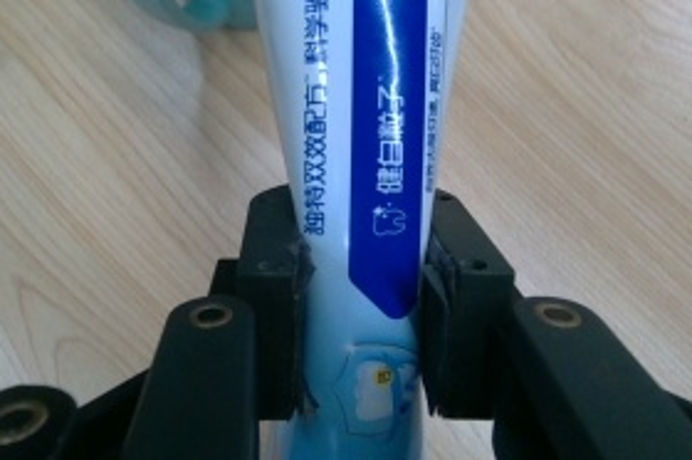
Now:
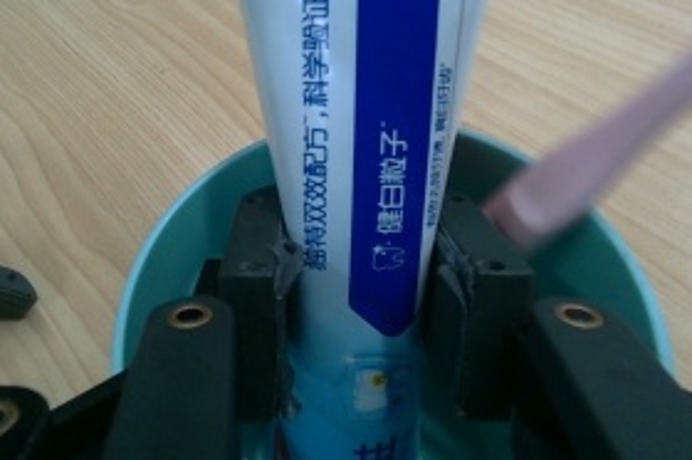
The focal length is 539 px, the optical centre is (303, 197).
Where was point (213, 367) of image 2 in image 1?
on the gripper
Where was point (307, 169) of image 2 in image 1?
moved
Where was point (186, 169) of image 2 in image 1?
out of view
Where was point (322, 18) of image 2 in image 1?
moved
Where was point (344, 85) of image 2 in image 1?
moved
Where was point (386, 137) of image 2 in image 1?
moved
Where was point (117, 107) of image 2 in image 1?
out of view
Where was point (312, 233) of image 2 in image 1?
moved
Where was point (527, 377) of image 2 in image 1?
on the gripper
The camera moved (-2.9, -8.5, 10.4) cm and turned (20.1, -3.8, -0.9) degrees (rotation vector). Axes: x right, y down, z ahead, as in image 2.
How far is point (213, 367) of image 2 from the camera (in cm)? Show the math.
In image 1: it moves with the camera, so can't triangulate
Estimated depth ≈ 6.0 cm
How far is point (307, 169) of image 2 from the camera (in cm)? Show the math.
In image 1: it moved, so can't triangulate
Estimated depth ≈ 7.3 cm
